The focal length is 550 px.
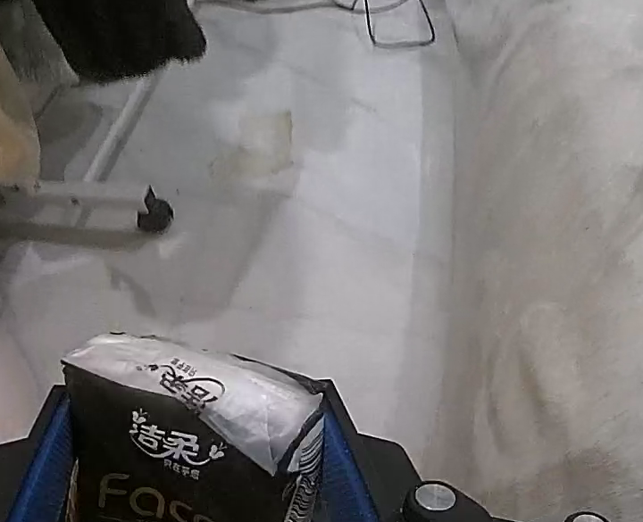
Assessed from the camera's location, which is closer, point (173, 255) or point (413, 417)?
point (413, 417)

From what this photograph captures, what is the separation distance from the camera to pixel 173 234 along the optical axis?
71.7 cm

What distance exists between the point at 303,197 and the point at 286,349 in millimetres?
226

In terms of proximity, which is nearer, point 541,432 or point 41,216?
point 541,432

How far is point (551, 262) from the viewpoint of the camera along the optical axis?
230 mm

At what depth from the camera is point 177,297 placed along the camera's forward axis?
65.9 centimetres

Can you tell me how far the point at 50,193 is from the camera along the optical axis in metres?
0.693

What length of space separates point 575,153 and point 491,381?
11.3 cm

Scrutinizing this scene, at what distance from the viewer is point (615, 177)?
20.0 cm

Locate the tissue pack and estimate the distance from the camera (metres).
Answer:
(188, 487), 0.103 metres

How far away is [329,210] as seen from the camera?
72.5cm

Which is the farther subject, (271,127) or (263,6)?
(263,6)

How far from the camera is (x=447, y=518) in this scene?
75 millimetres

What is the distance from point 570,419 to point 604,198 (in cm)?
8.8

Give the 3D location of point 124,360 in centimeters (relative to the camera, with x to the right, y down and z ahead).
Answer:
(-3.9, 2.0, 10.3)

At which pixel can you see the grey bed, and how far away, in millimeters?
(640,149), 194 millimeters

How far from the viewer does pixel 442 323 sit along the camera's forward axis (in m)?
0.618

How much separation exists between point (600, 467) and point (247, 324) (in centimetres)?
51.6

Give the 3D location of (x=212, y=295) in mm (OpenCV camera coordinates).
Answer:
(-131, 42, 656)
